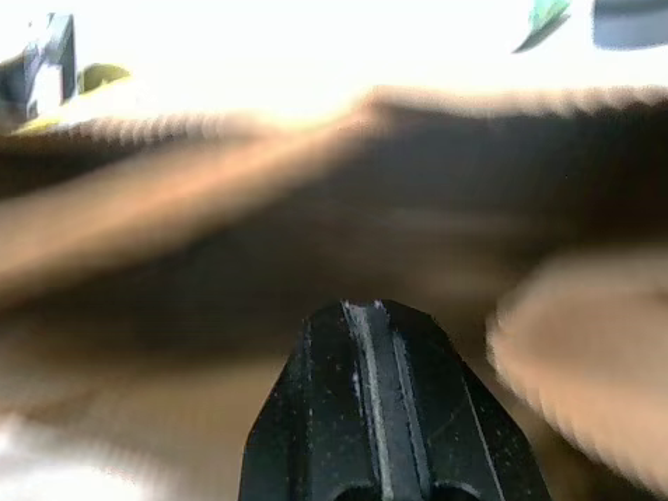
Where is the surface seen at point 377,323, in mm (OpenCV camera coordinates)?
(6, 10, 79)

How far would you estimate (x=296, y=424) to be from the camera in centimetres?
6.4

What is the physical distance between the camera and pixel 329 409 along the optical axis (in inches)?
2.45

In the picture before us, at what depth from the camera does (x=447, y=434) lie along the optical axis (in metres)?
0.062

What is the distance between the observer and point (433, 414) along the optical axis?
6.4cm

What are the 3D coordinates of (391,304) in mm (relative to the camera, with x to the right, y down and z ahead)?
(9, 8, 85)

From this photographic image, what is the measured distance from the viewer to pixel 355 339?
0.074 meters

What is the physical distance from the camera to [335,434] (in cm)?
6.0

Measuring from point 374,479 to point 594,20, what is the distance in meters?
0.425

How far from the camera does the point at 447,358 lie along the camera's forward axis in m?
0.075

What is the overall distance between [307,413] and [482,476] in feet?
0.065

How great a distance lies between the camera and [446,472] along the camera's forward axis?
58 millimetres

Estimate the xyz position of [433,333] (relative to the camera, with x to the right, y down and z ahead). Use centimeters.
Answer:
(1.4, 1.2, 8.0)

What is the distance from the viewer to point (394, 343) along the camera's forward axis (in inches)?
2.95
